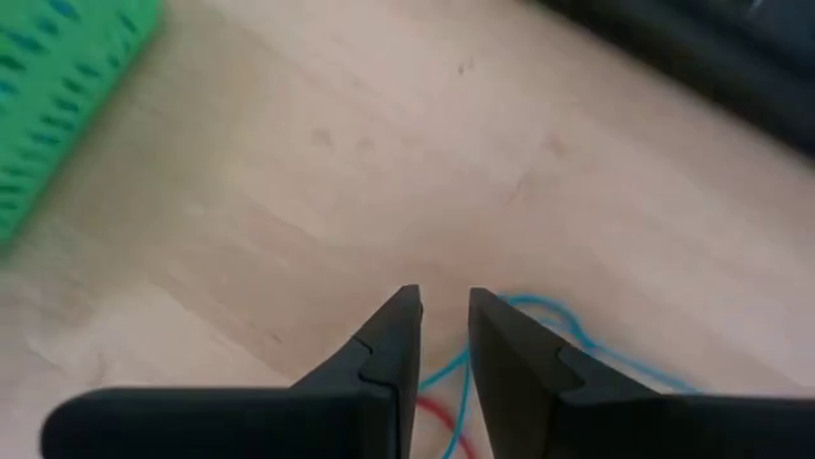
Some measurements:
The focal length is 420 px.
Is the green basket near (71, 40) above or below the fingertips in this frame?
The green basket near (71, 40) appears above the fingertips in the frame.

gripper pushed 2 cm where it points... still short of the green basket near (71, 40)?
yep

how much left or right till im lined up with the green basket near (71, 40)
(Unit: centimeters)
11.7 cm to the left, approximately.

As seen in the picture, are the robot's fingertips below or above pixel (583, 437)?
The robot's fingertips appear above pixel (583, 437) in the picture.

